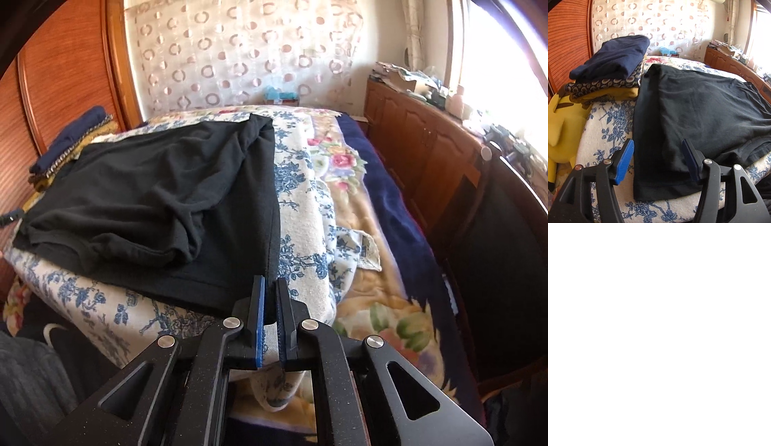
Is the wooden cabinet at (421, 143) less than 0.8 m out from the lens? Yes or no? no
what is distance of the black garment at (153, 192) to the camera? around 0.196 m
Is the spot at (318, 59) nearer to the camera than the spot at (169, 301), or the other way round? the spot at (169, 301)
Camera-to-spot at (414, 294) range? around 0.362 m
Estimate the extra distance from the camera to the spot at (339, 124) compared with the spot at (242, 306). around 0.993 m
